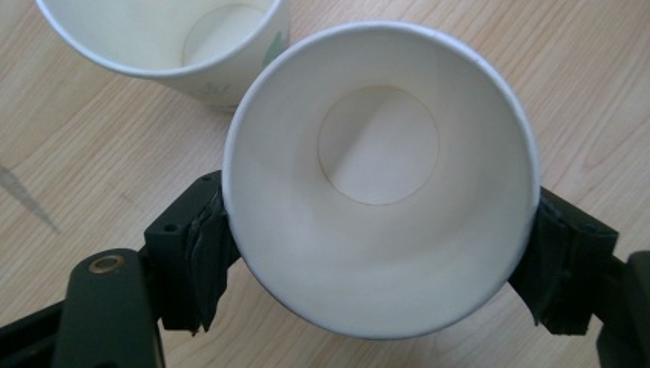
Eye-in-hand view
Of point (292, 229) and point (601, 206), which sits deeper in the scene?
=> My answer is point (601, 206).
How far is it from point (601, 206) over to the cup at (379, 175), in cm?
=> 11cm
So how far away from us is the cup at (379, 175) in this picture, in cm?
=> That's 14cm.
Has point (535, 161) got more than 4cm of space between it and the camera? Yes or no?
=> yes
the camera and point (152, 261) more than 14cm apart? Yes or no?
=> no
How far from the camera would you say point (549, 106) is, in cm?
=> Maybe 16cm.
From the camera, how far is point (517, 198), in cm?
=> I'd say 8cm.
Find the distance between point (502, 172) and the camera. (Unit: cm)
=> It's 9cm away.
